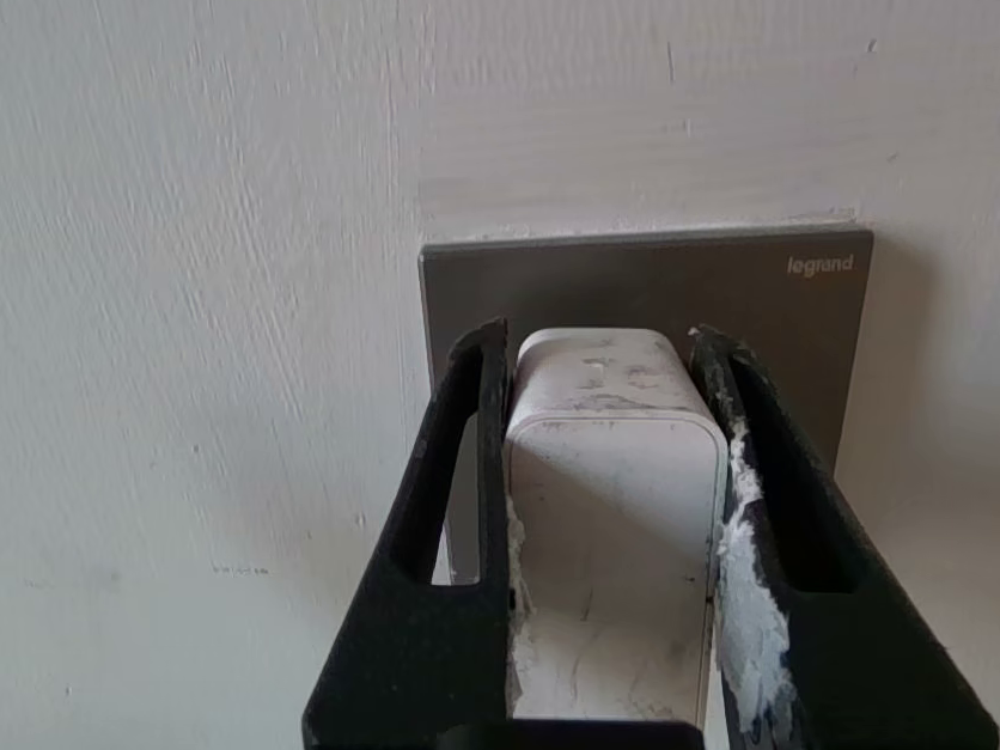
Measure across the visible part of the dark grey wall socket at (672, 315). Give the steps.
Real size: about 8.7 cm
Endpoints: (420, 272), (855, 347)
Size in pixels = sqrt((855 - 420)^2 + (347 - 272)^2) = 441 px
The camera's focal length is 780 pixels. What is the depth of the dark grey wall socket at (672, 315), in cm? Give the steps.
Depth = focal length * real size / size in pixels = 780 * 8.7 / 441 = 15.4 cm
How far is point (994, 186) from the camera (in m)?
0.15
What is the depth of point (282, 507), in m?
0.17
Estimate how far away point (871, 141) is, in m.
0.14
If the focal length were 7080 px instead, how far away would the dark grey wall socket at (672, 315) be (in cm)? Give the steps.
Depth = focal length * real size / size in pixels = 7080 * 8.7 / 441 = 139.7 cm
